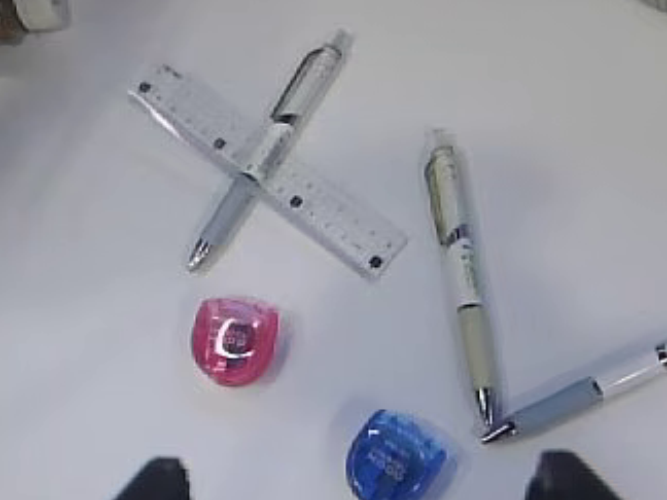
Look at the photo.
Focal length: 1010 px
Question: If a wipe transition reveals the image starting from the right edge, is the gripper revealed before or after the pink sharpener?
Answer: Before

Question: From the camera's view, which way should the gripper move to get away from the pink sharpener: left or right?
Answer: Right

